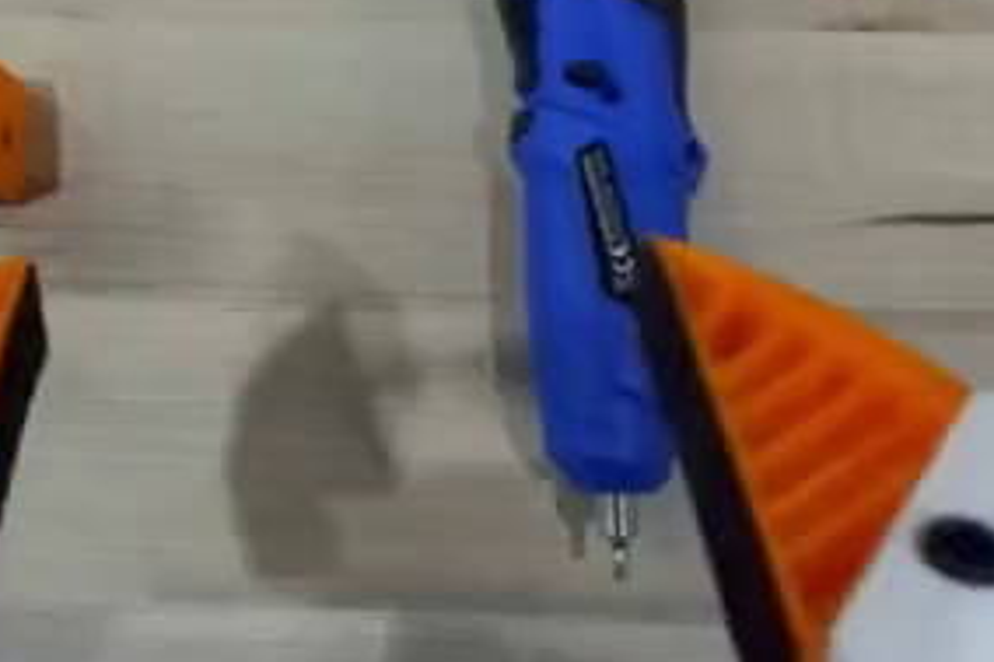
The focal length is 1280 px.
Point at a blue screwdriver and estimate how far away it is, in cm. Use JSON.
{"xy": [603, 145], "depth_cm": 35.6}
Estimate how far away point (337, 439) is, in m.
0.391
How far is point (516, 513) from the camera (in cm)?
38.4
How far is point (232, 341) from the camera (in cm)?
39.8
